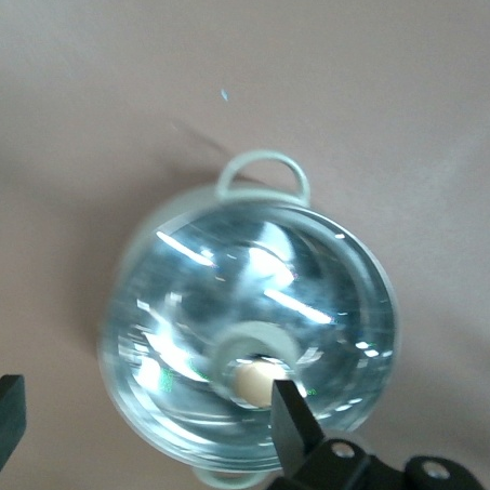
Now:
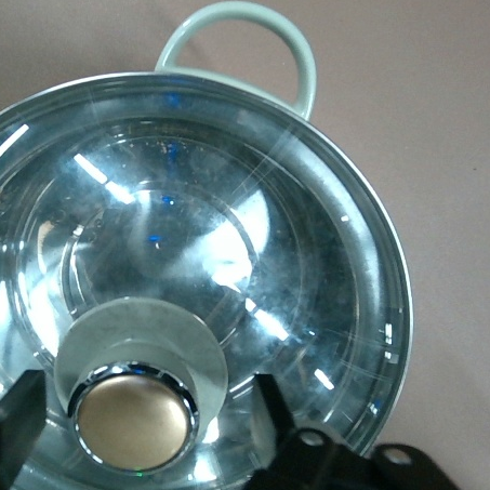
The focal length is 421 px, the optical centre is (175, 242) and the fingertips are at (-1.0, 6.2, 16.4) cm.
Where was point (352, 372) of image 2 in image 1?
[369, 332]
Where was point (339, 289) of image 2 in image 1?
[347, 291]
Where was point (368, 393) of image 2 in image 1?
[383, 342]
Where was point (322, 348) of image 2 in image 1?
[350, 328]
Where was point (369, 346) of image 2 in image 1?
[375, 313]
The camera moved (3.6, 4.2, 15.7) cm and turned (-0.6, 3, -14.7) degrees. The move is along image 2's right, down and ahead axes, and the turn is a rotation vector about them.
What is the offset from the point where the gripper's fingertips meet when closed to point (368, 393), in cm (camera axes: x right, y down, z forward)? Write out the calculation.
In image 1: (383, 342)
Lens distortion: small
With the camera's turn undone = (383, 342) rotated by (0.6, -3, 14.7) degrees = (325, 381)
Parallax in x = 325 - 368 = -43 px
Pixels from centre = 325 - 175 = 150 px
Depth = (focal length * move right - pixels from centre * move ahead) / parallax = (421 * 3.6 - 150 * 15.7) / (-43) = (1515.6 - 2355) / (-43) = -839.4 / (-43) = 19.5 cm
Right of the camera = (x - centre x) * depth / focal length = (368 - 175) * 19.5 / 421 = 8.9 cm
Down from the camera = (y - centre y) * depth / focal length = (393 - 242) * 19.5 / 421 = 7.0 cm
Offset = (right, down, depth) - fingertips = (8.9, 7.0, 19.5) - (-1.0, 6.2, 16.4) = (9.9, 0.8, 3.1) cm
Between the fingers? no
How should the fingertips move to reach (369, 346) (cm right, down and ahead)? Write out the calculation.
In image 1: (375, 313)
Lens distortion: small
With the camera's turn undone = (375, 313) rotated by (0.6, -3, 14.7) degrees = (325, 352)
Parallax in x = 325 - 369 = -44 px
Pixels from centre = 325 - 175 = 150 px
Depth = (focal length * move right - pixels from centre * move ahead) / parallax = (421 * 3.6 - 150 * 15.7) / (-44) = (1515.6 - 2355) / (-44) = -839.4 / (-44) = 19.1 cm
Right of the camera = (x - centre x) * depth / focal length = (369 - 175) * 19.1 / 421 = 8.8 cm
Down from the camera = (y - centre y) * depth / focal length = (346 - 242) * 19.1 / 421 = 4.7 cm
Offset = (right, down, depth) - fingertips = (8.8, 4.7, 19.1) - (-1.0, 6.2, 16.4) = (9.8, -1.5, 2.7) cm
Between the fingers? no
